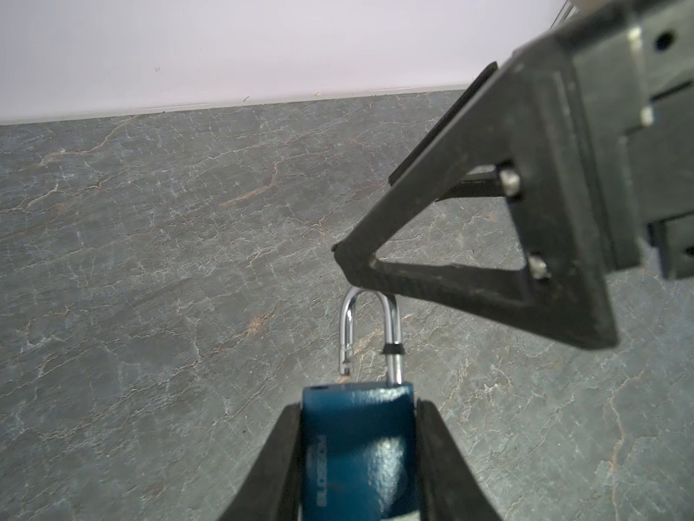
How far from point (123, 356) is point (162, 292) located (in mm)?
69

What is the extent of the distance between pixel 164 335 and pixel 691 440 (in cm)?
61.7

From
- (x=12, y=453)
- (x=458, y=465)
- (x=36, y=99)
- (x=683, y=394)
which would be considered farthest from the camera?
(x=36, y=99)

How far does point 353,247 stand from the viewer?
4.10 inches

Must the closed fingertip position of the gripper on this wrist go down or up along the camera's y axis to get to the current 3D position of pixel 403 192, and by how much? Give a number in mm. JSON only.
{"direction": "up", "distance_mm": 68}

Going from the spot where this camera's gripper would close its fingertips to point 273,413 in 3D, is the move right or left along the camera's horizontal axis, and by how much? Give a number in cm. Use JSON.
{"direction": "left", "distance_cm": 7.4}

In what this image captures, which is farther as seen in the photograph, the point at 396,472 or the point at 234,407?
the point at 234,407

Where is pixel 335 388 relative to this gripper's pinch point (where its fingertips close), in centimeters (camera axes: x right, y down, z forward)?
(-0.5, -1.2, -0.2)

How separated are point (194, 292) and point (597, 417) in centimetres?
48.9

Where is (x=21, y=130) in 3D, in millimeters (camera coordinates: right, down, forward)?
(-452, -170, 415)

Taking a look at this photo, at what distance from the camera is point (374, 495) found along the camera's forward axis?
61 millimetres

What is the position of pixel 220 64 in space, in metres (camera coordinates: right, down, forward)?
(-0.203, -0.295, 0.471)

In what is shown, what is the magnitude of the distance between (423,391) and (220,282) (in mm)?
262

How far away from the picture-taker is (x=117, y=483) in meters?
0.258

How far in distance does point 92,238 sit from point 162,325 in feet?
0.466

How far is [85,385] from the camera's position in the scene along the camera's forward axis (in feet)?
0.945

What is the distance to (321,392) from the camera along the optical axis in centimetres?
9.1

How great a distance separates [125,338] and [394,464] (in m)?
0.335

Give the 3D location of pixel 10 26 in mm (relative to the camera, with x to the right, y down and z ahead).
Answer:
(-411, -268, 364)

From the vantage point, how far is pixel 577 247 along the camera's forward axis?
0.203 feet

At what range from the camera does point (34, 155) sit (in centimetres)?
39.9

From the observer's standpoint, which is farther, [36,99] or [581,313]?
[36,99]

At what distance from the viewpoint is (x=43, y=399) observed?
27.9 cm

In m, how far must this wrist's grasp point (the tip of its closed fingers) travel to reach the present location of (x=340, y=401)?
0.012

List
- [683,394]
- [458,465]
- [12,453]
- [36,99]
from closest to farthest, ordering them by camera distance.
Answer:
[458,465]
[12,453]
[683,394]
[36,99]

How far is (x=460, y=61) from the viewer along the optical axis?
619 mm

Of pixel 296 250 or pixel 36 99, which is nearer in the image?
pixel 296 250
